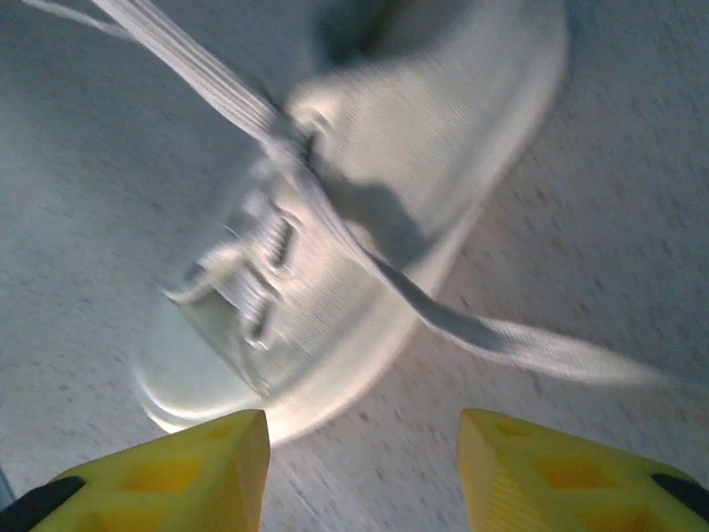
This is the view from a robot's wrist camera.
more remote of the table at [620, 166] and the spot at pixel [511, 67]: The table at [620, 166].
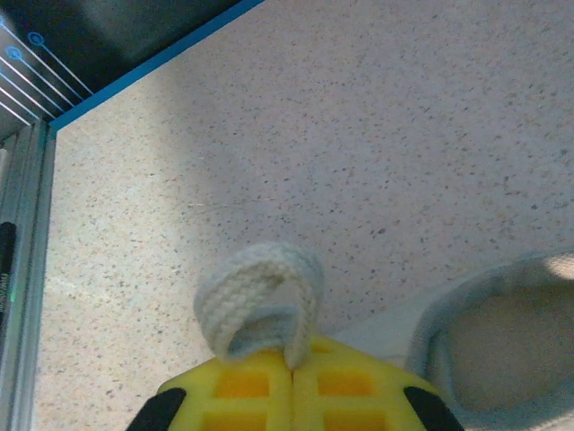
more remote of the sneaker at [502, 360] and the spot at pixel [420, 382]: The sneaker at [502, 360].
